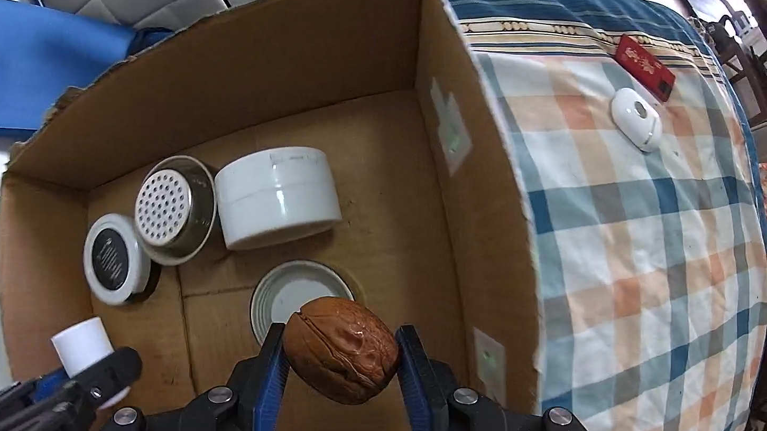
* **more remote of the cup seen at 83,345 and the brown walnut seen at 342,357:** The cup.
